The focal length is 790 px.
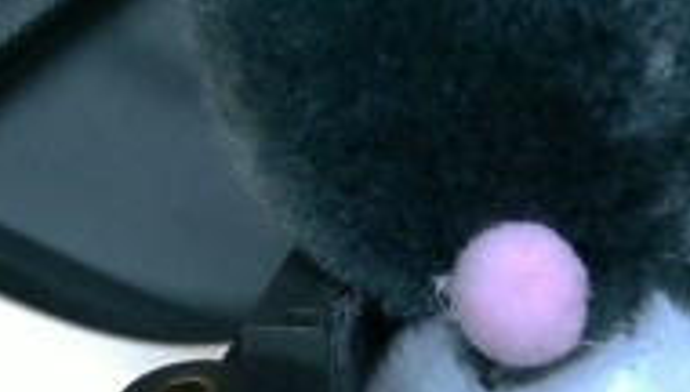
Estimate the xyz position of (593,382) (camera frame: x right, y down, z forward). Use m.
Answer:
(0.021, 0.016, 0.064)

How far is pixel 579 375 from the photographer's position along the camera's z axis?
65mm

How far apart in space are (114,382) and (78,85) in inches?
3.19

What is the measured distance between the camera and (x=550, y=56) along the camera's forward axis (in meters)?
0.060

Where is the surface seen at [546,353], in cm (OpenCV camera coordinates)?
(1.7, 1.3, 6.3)

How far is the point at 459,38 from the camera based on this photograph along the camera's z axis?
6.2cm

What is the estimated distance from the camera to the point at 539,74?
6.1 cm

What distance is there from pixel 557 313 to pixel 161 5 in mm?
193

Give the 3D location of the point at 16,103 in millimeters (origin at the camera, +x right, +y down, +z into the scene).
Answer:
(-85, -24, 233)

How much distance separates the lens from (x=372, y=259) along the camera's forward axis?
73mm

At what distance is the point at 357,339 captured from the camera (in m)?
0.080

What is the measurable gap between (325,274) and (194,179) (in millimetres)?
148

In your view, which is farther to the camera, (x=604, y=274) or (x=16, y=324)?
(x=16, y=324)

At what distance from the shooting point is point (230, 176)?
0.747 ft

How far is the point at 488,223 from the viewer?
0.068 m

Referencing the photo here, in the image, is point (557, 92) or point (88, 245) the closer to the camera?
point (557, 92)

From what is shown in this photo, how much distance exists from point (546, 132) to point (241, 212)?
0.170m

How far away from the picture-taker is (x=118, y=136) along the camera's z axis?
0.757 ft

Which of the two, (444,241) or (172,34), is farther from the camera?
(172,34)
